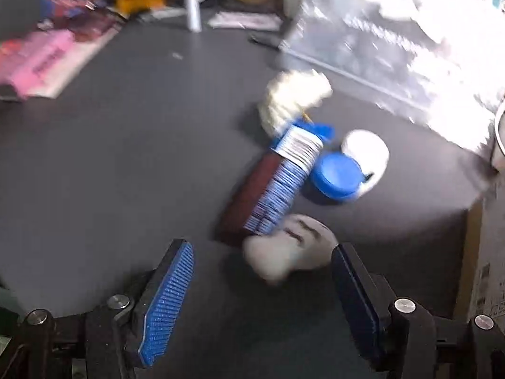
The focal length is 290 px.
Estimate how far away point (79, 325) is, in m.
0.065
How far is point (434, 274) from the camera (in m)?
0.144
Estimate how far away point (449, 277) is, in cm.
14.2
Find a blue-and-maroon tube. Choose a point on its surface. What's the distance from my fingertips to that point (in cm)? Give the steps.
Where the fingertips would meet: at (260, 252), depth: about 12.9 cm
Blue-and-maroon tube: at (276, 181), depth: about 16.4 cm
Ahead = object depth - fingertip depth = 16.4 - 12.9 = 3.5 cm
Right of the fingertips: about 0.9 cm
Down from the fingertips: about -3.2 cm
Total distance = sqrt(ahead^2 + right^2 + down^2) = sqrt(3.5^2 + 0.9^2 + (-3.2)^2) = 4.8 cm
